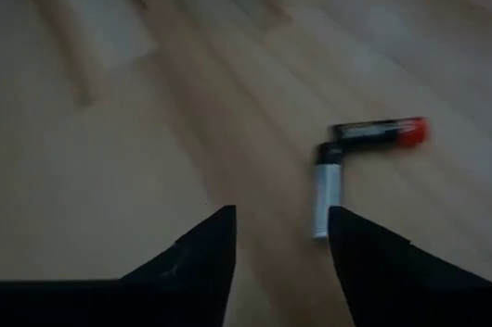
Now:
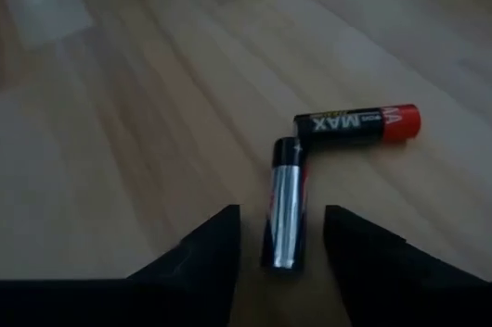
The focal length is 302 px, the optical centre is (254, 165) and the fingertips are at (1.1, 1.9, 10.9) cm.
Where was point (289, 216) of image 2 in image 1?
[331, 200]
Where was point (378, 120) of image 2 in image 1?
[393, 130]
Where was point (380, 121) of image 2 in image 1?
[394, 131]
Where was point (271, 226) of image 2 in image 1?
[315, 208]
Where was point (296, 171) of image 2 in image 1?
[334, 168]
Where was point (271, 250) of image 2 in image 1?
[314, 225]
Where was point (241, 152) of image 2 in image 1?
[290, 153]
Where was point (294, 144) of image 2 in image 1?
[332, 147]
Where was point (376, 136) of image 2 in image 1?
[393, 141]
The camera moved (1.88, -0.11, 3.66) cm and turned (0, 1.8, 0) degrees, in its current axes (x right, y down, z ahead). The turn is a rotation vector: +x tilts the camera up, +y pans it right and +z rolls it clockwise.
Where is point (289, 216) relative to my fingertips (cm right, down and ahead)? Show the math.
Match in image 1: (331, 200)
Lens distortion: small
Without the rotation = (331, 200) rotated by (0, -1.8, 0) degrees = (321, 200)
Parallax in x = 321 − 289 = 32 px
Pixels from centre = 321 − 254 = 67 px
Depth = (focal length × move right − pixels from centre × move ahead) ÷ parallax = (302 × 1.88 − 67 × 3.66) ÷ 32 = (567.76 − 245.22) ÷ 32 = 322.54 ÷ 32 = 10.1 cm
Right of the camera = (x − centre x) × depth ÷ focal length = (289 − 254) × 10.1 ÷ 302 = 1.2 cm
Down from the camera = (y − centre y) × depth ÷ focal length = (216 − 165) × 10.1 ÷ 302 = 1.7 cm
Offset = (right, down, depth) − fingertips = (1.2, 1.7, 10.1) − (1.1, 1.9, 10.9) = (0.1, -0.2, -0.8) cm
Would closing now pinch that exact spot? yes
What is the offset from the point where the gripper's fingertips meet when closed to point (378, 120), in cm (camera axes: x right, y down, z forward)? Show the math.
Match in image 1: (393, 130)
Lens distortion: small, but the parallax is too slight for a reliable depth
Estimated depth ≈ 11.5 cm
Right of the camera = (x − centre x) × depth ÷ focal length = (378 − 254) × 11.5 ÷ 302 = 4.7 cm
Down from the camera = (y − centre y) × depth ÷ focal length = (120 − 165) × 11.5 ÷ 302 = -1.7 cm
Offset = (right, down, depth) − fingertips = (4.7, -1.7, 11.5) − (1.1, 1.9, 10.9) = (3.6, -3.6, 0.6) cm
Would closing now pinch that exact spot? no
